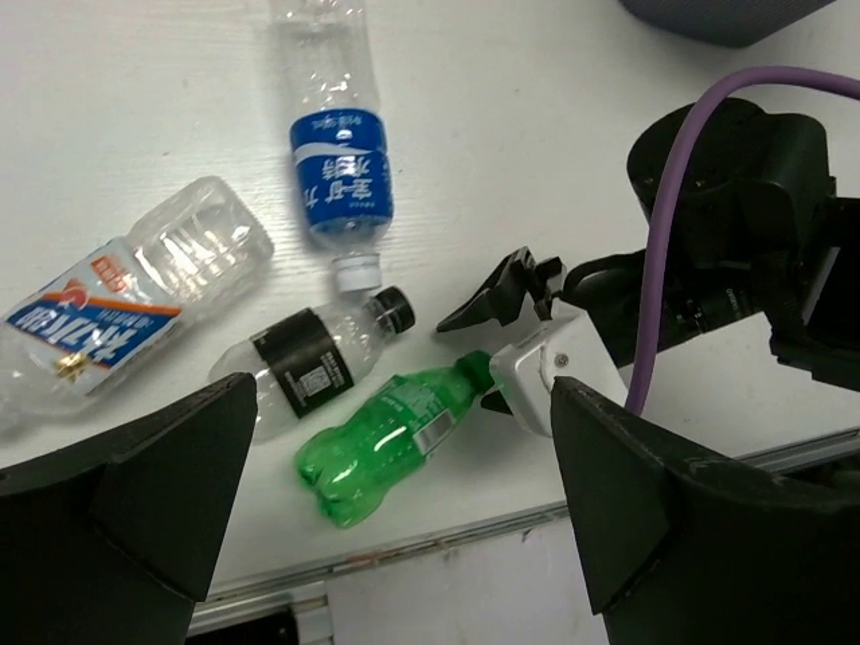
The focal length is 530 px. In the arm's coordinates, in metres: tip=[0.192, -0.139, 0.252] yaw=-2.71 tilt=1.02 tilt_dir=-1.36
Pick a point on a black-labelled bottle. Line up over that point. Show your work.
Black-labelled bottle: at (320, 350)
Where the gripper would land: (314, 382)
Offset right in the picture ≈ 0.003 m
Offset up in the picture ≈ 0.021 m
Picture right, in the arm's axes = (cos(yaw), sin(yaw)) = (cos(-2.71), sin(-2.71)) = (-0.908, -0.418)
Picture up, in the arm's axes = (-sin(yaw), cos(yaw)) = (0.418, -0.908)
Move = offset right × picture right + offset up × picture up = 0.003 × (-0.908, -0.418) + 0.021 × (0.418, -0.908) = (0.006, -0.020) m
New position = tip + move = (0.192, -0.139) + (0.006, -0.020) = (0.198, -0.159) m
Distance to move = √(0.006² + (-0.020)²) = 0.021 m
Lined up to begin with (within 0.02 m)? 0.021 ≥ 0.02, so no
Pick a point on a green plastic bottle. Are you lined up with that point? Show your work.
Green plastic bottle: at (351, 464)
Where the gripper would land: (314, 382)
Offset right in the picture ≈ 0.024 m
Offset up in the picture ≈ -0.050 m
Picture right, in the arm's axes = (cos(yaw), sin(yaw)) = (cos(-2.71), sin(-2.71)) = (-0.908, -0.418)
Picture up, in the arm's axes = (-sin(yaw), cos(yaw)) = (0.418, -0.908)
Move = offset right × picture right + offset up × picture up = 0.024 × (-0.908, -0.418) + (-0.050) × (0.418, -0.908) = (-0.043, 0.035) m
New position = tip + move = (0.192, -0.139) + (-0.043, 0.035) = (0.149, -0.104) m
Distance to move = √((-0.043)² + 0.035²) = 0.055 m
Lined up (within 0.02 m)? 0.055 ≥ 0.02, so no
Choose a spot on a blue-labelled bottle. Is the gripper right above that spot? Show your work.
Blue-labelled bottle: at (336, 133)
Where the gripper would land: (314, 382)
Offset right in the picture ≈ 0.009 m
Offset up in the picture ≈ 0.156 m
Picture right, in the arm's axes = (cos(yaw), sin(yaw)) = (cos(-2.71), sin(-2.71)) = (-0.908, -0.418)
Picture up, in the arm's axes = (-sin(yaw), cos(yaw)) = (0.418, -0.908)
Move = offset right × picture right + offset up × picture up = 0.009 × (-0.908, -0.418) + 0.156 × (0.418, -0.908) = (0.057, -0.145) m
New position = tip + move = (0.192, -0.139) + (0.057, -0.145) = (0.249, -0.284) m
Distance to move = √(0.057² + (-0.145)²) = 0.156 m
Lined up (within 0.02 m)? 0.156 ≥ 0.02, so no
